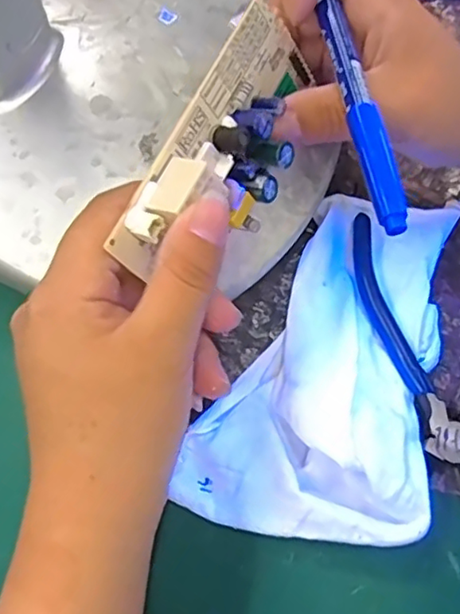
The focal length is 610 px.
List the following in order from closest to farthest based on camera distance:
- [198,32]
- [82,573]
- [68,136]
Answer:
[82,573]
[68,136]
[198,32]

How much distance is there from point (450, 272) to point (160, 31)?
17.3cm

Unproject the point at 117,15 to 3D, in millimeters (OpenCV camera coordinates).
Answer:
(-50, -131, 277)

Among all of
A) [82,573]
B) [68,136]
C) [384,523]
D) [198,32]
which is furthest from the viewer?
[198,32]

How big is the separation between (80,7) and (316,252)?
155 millimetres

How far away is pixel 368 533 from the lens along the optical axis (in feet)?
0.70

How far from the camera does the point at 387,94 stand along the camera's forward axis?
22.1cm

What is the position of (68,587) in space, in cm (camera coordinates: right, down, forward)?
(-4.3, 7.5, 16.6)

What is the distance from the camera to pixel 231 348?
260 millimetres

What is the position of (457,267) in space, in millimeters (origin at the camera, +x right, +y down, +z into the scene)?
(107, -18, 280)

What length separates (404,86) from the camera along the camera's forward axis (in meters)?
0.22

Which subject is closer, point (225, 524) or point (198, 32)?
point (225, 524)

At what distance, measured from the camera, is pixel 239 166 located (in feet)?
0.70

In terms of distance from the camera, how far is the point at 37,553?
0.17 metres

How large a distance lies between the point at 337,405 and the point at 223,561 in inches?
2.74

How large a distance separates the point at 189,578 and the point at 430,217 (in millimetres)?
186

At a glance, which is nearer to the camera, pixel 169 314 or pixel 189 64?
pixel 169 314

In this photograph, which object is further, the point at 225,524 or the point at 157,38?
the point at 157,38

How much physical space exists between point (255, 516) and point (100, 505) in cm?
6.9

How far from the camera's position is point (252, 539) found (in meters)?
0.22

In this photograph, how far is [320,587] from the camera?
0.22 m

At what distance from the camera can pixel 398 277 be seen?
0.874 feet

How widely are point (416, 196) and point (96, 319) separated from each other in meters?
0.18
